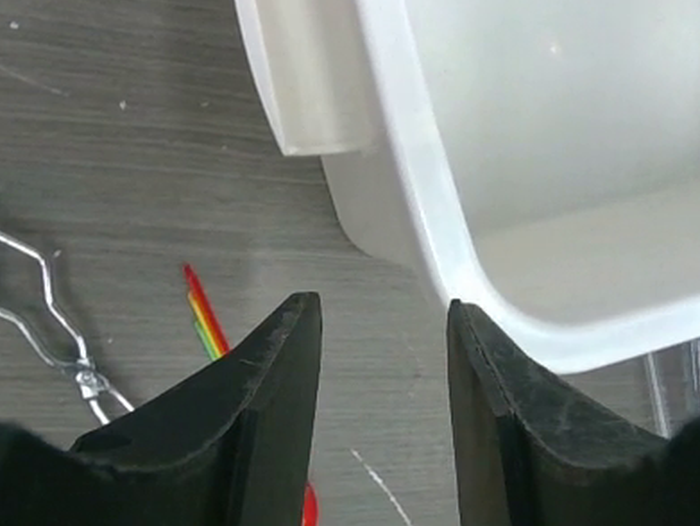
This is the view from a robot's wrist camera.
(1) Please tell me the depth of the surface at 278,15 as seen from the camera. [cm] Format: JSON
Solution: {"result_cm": 19.4}
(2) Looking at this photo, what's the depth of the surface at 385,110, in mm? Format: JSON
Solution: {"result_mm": 171}
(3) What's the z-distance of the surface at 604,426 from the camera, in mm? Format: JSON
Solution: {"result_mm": 80}
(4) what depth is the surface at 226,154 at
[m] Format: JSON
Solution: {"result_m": 0.336}
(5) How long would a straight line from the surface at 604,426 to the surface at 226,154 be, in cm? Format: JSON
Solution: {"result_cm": 28.0}
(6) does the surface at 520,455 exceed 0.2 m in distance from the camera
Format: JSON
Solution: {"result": false}
